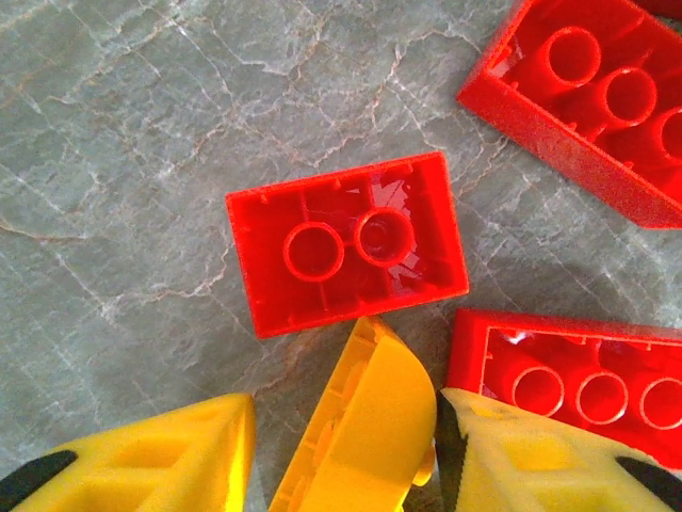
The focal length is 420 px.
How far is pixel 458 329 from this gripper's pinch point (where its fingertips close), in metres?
0.038

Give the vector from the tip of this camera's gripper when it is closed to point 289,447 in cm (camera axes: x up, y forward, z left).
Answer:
(-1.8, 2.2, 1.4)

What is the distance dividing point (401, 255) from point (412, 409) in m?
0.032

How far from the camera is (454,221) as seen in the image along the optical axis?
3.60 inches

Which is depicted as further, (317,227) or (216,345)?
(216,345)

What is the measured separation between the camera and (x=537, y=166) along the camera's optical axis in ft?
0.379

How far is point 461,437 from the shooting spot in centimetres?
7.2

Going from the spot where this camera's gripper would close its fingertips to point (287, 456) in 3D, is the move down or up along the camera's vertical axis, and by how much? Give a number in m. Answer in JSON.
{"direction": "down", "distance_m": 0.021}

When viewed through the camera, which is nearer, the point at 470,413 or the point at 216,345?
the point at 470,413

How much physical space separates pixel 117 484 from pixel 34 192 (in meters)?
0.084

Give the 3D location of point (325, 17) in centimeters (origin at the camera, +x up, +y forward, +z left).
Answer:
(6.3, 11.0, 0.3)

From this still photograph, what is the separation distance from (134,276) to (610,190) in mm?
125

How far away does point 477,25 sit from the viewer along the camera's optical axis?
112mm

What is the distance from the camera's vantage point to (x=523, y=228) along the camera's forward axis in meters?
0.116

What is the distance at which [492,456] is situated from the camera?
6.3cm

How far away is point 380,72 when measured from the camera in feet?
0.366

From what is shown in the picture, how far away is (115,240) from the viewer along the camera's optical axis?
110 millimetres

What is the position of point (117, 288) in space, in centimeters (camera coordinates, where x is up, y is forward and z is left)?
(-0.8, 11.1, 5.8)

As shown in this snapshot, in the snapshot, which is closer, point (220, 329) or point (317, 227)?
point (317, 227)

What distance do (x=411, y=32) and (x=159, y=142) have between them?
7.3 cm

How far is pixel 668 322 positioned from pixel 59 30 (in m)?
0.185

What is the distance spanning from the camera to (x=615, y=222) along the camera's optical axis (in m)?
0.118

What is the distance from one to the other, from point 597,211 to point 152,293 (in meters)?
0.125

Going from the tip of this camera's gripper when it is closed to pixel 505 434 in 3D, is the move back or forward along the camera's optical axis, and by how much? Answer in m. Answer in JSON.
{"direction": "back", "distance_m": 0.024}

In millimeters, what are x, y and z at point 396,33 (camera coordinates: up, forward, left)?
(60, 111, -16)
